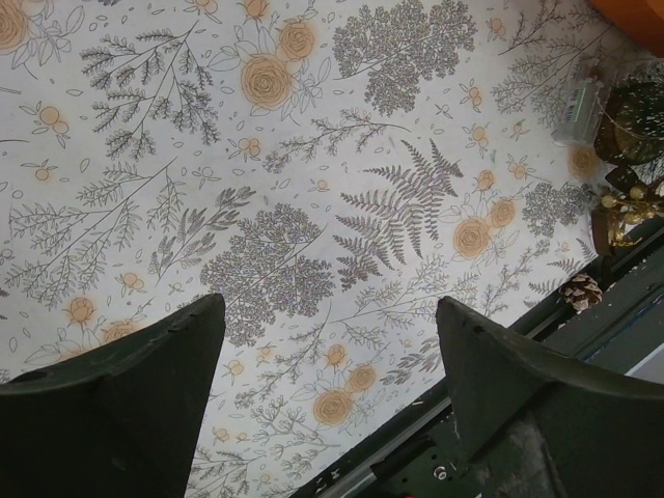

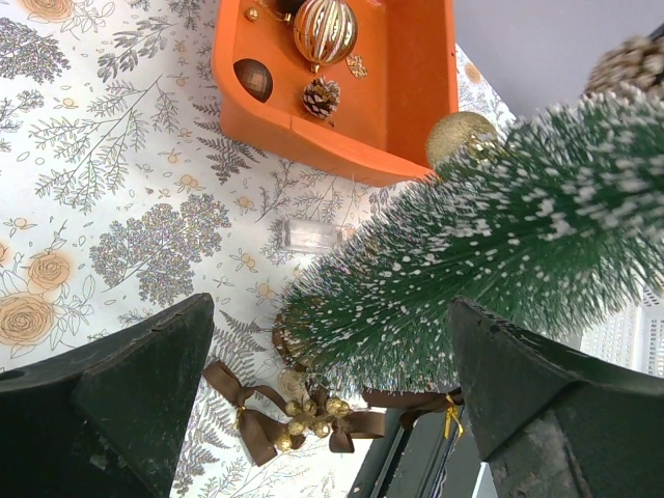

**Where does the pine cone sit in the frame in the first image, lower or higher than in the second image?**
lower

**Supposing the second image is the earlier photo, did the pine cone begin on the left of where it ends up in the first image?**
yes

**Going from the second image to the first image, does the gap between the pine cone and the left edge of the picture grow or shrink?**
grow

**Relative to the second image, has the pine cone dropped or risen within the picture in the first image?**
dropped

